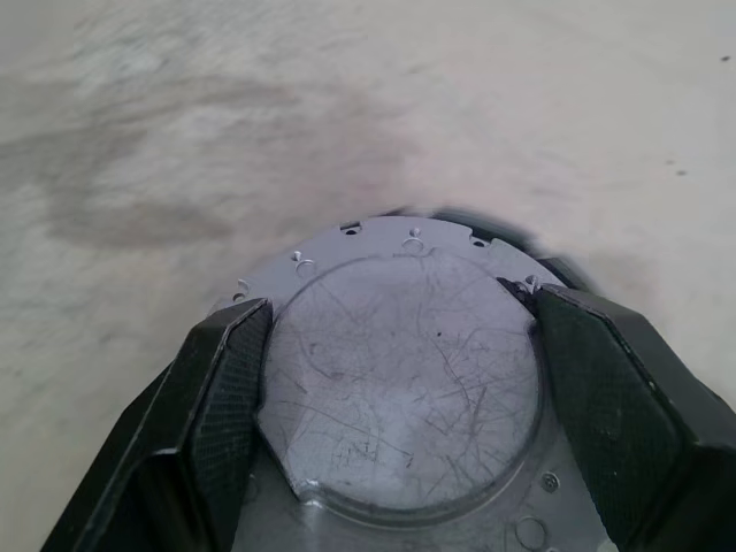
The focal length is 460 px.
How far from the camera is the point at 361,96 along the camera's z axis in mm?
205

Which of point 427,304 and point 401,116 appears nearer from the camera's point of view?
point 427,304

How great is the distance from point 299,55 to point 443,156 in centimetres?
10.3

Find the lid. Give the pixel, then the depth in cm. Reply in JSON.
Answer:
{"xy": [397, 380], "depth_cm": 9.1}

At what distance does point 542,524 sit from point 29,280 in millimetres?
167

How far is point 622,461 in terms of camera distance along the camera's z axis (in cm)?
6.7

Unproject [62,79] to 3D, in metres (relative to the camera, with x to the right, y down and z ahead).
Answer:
(-0.151, -0.099, 0.228)

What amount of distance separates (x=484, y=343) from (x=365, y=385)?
27 millimetres

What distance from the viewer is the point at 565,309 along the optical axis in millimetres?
89

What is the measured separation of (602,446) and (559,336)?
0.024m

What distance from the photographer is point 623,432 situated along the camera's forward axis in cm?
6.6

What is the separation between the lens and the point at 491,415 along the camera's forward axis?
0.284 ft

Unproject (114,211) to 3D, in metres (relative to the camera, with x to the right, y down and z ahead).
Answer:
(-0.094, -0.025, 0.172)

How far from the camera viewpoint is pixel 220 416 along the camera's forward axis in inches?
2.73

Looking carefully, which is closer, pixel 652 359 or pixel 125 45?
pixel 652 359

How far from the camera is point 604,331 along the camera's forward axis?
0.240 feet

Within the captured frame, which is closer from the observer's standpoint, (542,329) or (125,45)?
(542,329)

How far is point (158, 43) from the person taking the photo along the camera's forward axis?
24.3 cm
